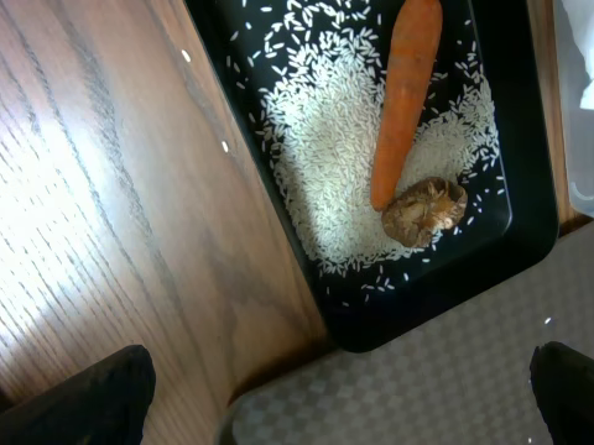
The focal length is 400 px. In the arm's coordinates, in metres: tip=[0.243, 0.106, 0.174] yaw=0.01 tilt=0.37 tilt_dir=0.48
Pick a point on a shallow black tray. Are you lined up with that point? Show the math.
Shallow black tray: pixel (496, 249)
Going straight down, the gripper lands at: (251, 197)
Error right in the image ≈ 0.193 m
Error up in the image ≈ -0.053 m
Image right, in the arm's axes = (cos(yaw), sin(yaw)) = (cos(0.01), sin(0.01)) = (1.000, 0.010)
Image up, in the arm's axes = (-sin(yaw), cos(yaw)) = (-0.010, 1.000)
Move = error right × image right + error up × image up = 0.193 × (1.000, 0.010) + (-0.053) × (-0.010, 1.000) = (0.194, -0.051) m
Target = tip + move = (0.243, 0.106) + (0.194, -0.051) = (0.437, 0.055) m
Distance to move = √(0.194² + (-0.051)²) = 0.201 m
Lined up (within 0.02 m)? 0.201 ≥ 0.02, so no
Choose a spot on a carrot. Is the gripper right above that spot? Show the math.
Carrot: pixel (420, 19)
Going straight down, the gripper lands at: (251, 197)
Error right in the image ≈ 0.100 m
Error up in the image ≈ 0.108 m
Image right, in the arm's axes = (cos(yaw), sin(yaw)) = (cos(0.01), sin(0.01)) = (1.000, 0.010)
Image up, in the arm's axes = (-sin(yaw), cos(yaw)) = (-0.010, 1.000)
Move = error right × image right + error up × image up = 0.100 × (1.000, 0.010) + 0.108 × (-0.010, 1.000) = (0.099, 0.109) m
Target = tip + move = (0.243, 0.106) + (0.099, 0.109) = (0.342, 0.215) m
Distance to move = √(0.099² + 0.109²) = 0.147 m
Lined up (within 0.02 m)? 0.147 ≥ 0.02, so no
